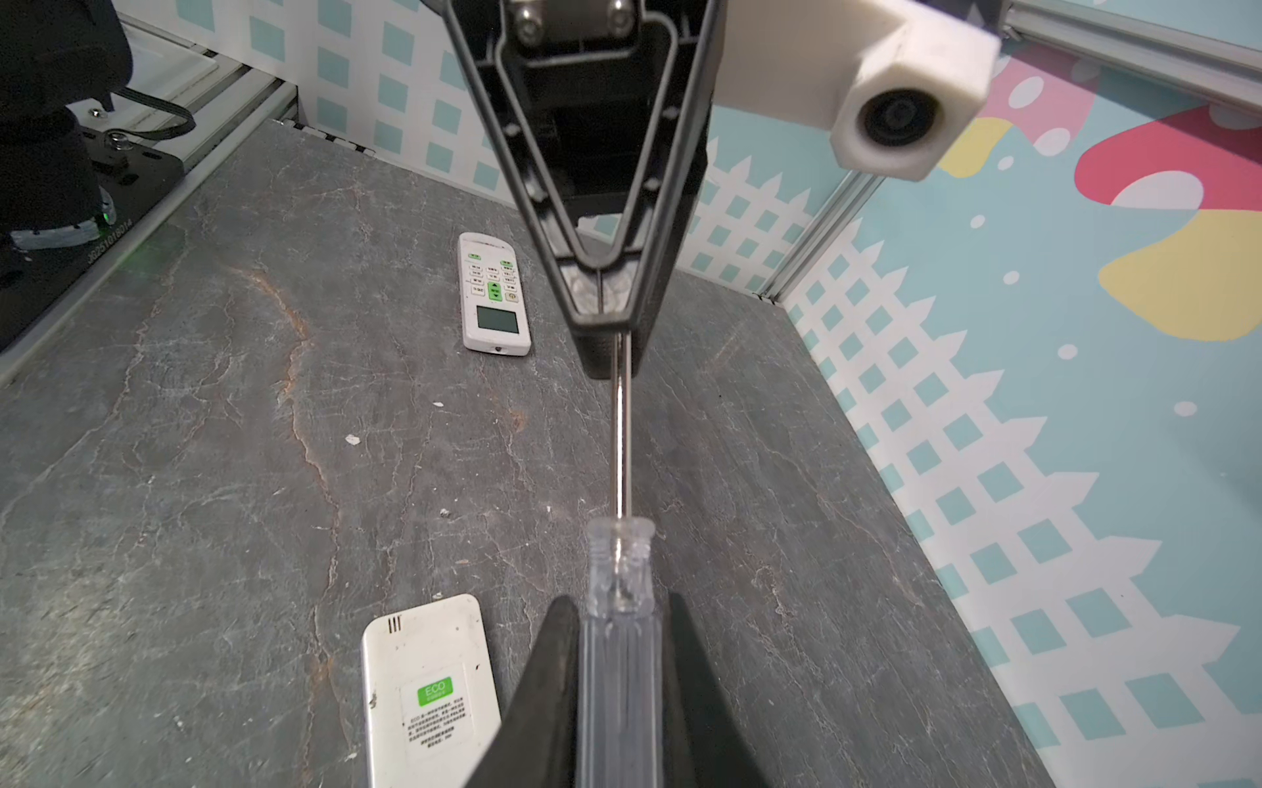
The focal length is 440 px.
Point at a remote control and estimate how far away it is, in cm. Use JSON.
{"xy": [493, 305], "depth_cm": 39.1}
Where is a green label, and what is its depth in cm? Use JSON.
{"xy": [436, 691], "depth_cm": 20.6}
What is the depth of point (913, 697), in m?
0.347
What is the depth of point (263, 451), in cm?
25.2
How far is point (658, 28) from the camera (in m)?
0.103
